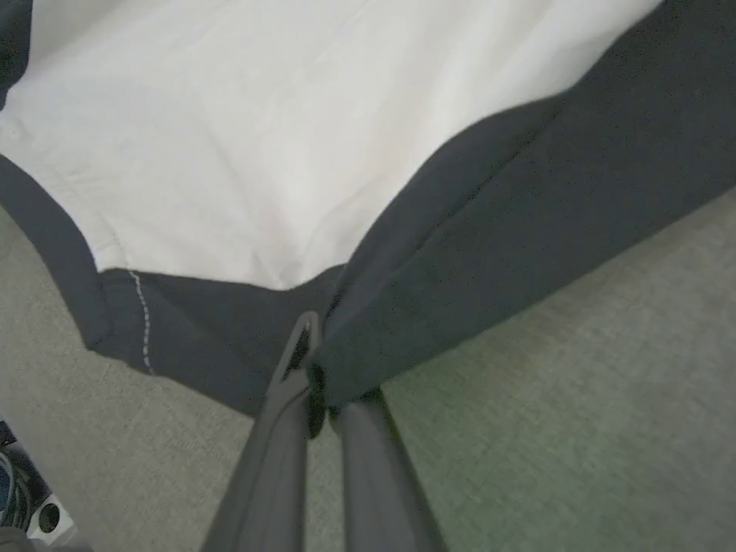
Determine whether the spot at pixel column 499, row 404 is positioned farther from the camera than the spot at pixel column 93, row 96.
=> nope
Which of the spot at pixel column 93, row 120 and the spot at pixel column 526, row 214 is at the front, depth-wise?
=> spot at pixel column 526, row 214
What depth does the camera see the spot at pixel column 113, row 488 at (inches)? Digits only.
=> 5.5
